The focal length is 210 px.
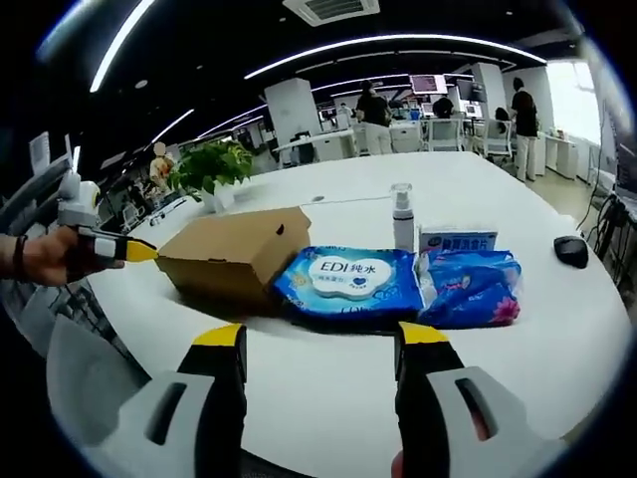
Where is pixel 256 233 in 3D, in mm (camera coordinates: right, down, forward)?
(-93, -3, 298)

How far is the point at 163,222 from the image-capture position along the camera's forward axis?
98.8 centimetres

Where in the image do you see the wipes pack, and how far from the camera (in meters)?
(350, 284), 0.246 meters

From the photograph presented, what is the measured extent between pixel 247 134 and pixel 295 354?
648.3 cm

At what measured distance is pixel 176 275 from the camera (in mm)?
333

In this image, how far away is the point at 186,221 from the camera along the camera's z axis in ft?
2.704

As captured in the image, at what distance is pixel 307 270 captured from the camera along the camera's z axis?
29.0 centimetres

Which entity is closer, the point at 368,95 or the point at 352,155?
the point at 368,95

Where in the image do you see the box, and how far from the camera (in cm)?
(234, 251), 26.4 cm

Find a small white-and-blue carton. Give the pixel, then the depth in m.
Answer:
(457,240), 0.233 m

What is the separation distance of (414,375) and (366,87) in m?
3.000

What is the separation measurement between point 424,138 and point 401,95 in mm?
4037

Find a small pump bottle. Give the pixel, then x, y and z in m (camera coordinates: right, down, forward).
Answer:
[401, 217], at (0.106, -0.023, 0.257)

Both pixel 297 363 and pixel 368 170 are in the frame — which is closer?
pixel 297 363

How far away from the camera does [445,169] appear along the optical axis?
24.81 inches

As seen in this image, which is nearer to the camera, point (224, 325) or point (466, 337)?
point (466, 337)

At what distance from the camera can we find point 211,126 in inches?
205.57

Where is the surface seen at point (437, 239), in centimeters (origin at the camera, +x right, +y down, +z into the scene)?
(15.5, 0.6, 24.5)

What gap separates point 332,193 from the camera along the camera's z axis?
0.638 metres

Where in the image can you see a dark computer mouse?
[571,251]

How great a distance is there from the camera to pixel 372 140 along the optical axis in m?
2.527

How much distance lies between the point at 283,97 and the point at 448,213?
5874mm
